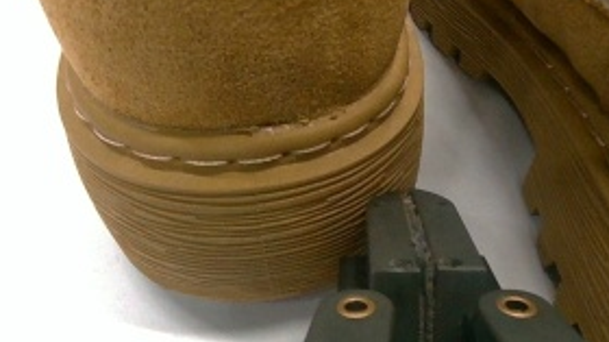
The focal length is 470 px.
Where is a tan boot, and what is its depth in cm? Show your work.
Pixel: (242, 66)
Endpoints: (64, 120), (420, 120)
Size in the image = 420 - 64 = 356 px
Actual size: about 6.3 cm
Distance = focal length * actual size / size in the image = 470 * 6.3 / 356 = 8.3 cm
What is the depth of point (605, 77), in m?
0.094
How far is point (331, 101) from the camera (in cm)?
7.6
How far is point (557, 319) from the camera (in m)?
0.064
